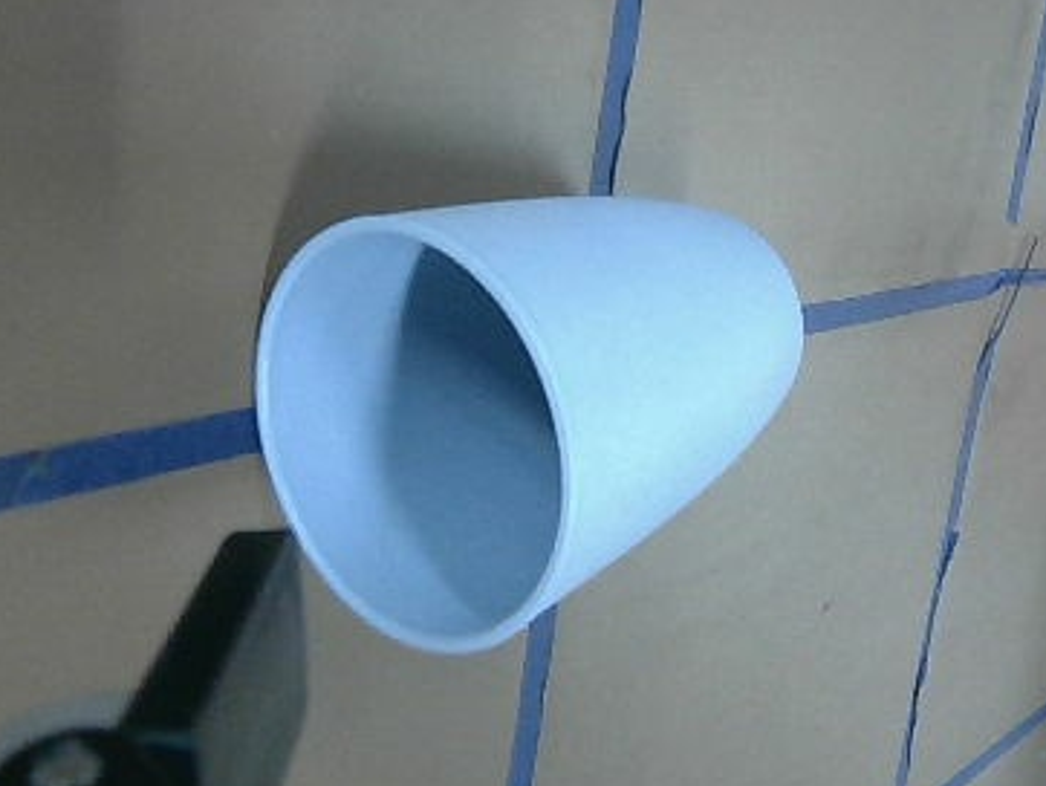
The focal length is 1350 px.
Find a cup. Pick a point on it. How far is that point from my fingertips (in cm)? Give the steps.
Where the fingertips would meet: at (704, 545), depth ≈ 15.9 cm
Cup: at (504, 388), depth ≈ 30.5 cm
Forward = object depth - fingertip depth = 30.5 - 15.9 = 14.6 cm
Right of the fingertips ≈ -3.5 cm
Down from the fingertips ≈ 0.0 cm
Distance = sqrt(forward^2 + right^2 + down^2) = sqrt(14.6^2 + (-3.5)^2 + 0.0^2) = 15.0 cm
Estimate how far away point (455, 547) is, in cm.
27.0
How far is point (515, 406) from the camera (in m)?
0.305
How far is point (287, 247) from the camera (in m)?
0.265
